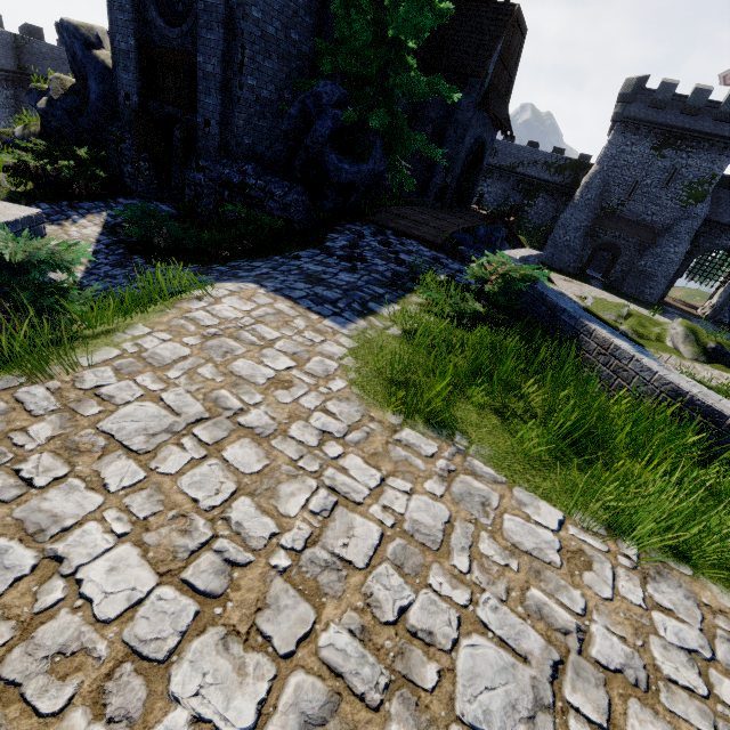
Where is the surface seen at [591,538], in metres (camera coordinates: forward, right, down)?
(2.82, 1.75, 1.34)

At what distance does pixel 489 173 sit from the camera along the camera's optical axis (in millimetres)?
43500

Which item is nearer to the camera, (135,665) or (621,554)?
(135,665)

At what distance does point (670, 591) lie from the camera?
2.59 metres

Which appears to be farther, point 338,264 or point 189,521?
point 338,264

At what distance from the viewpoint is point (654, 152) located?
33812 mm

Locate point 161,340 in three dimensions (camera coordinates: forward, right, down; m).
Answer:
(3.64, -2.03, -0.24)

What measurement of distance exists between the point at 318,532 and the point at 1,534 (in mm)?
1654

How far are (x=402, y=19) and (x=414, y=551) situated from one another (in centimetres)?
1278

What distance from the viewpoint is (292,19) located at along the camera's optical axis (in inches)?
424

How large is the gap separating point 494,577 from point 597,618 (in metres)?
0.66

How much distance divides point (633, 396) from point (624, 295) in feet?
129

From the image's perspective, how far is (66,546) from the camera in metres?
1.91

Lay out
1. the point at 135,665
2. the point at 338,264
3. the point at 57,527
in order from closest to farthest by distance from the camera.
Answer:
the point at 135,665
the point at 57,527
the point at 338,264

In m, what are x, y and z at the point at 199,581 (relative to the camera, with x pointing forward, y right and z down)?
(1.92, -0.87, 1.14)

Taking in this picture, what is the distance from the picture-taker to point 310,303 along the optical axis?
525 cm

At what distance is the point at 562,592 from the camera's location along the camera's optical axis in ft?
7.81

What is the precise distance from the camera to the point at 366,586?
2111mm

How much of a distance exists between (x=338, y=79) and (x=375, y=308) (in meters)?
12.3

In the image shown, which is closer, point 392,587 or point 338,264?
point 392,587

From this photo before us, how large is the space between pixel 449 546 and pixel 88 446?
99.1 inches

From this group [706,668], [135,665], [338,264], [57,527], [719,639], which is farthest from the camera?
[338,264]

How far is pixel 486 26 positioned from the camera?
17.2 m
